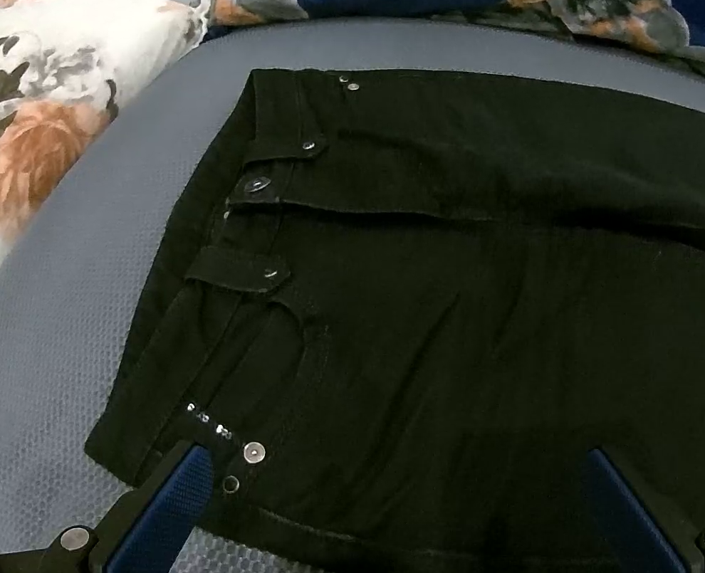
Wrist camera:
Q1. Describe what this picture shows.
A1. A pair of black pants with metal studs and buttons lies on a grey textured surface, with floral fabric behind it and two gripper fingers at the bottom of the view.

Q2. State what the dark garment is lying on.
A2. The dark garment is lying on a grey textured surface.

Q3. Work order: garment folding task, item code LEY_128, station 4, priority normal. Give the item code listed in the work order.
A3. The item code is LEY_128.

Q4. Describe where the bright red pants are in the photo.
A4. The pants in the photo are black, not bright red, and they are spread across the grey surface.

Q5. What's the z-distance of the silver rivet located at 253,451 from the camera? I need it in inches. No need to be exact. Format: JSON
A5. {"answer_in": 7}

